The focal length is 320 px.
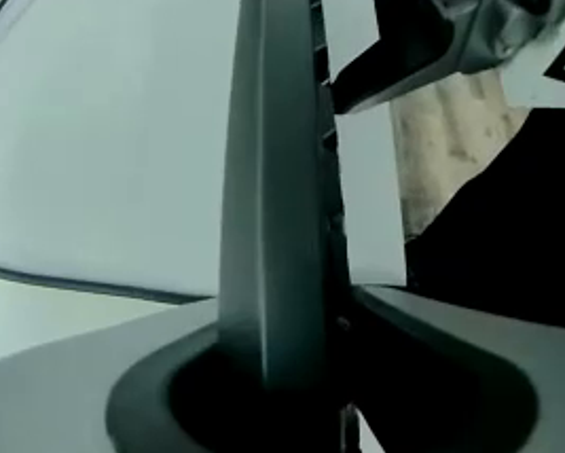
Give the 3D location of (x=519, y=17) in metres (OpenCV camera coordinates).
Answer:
(0.105, -0.086, 0.097)

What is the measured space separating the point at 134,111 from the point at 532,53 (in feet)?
0.779

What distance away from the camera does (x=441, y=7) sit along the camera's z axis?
0.393ft

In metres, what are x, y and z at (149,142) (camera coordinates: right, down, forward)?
(-0.087, -0.050, 0.194)

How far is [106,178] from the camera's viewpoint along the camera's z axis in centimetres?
18.7

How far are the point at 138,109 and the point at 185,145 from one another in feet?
0.141

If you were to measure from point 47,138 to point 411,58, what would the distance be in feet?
0.778

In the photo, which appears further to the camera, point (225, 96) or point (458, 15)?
point (225, 96)

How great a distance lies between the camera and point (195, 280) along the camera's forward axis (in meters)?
0.185

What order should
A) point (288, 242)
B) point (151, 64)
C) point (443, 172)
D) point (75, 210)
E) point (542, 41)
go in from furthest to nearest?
point (443, 172) > point (151, 64) > point (75, 210) > point (542, 41) > point (288, 242)

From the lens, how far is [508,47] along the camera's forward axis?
0.119 meters

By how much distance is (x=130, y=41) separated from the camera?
0.669ft

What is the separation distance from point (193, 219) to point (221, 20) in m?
0.160

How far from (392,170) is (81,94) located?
227mm

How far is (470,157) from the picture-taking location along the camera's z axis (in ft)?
4.257

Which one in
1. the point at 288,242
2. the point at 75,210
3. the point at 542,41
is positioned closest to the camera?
the point at 288,242

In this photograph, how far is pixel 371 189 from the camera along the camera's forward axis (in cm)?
21.0

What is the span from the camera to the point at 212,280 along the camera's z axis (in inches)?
7.34

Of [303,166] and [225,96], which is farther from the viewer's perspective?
[225,96]

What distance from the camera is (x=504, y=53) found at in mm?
125

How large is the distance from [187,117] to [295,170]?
149 millimetres

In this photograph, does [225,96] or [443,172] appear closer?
[225,96]

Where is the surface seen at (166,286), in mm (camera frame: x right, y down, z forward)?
(-65, 35, 182)
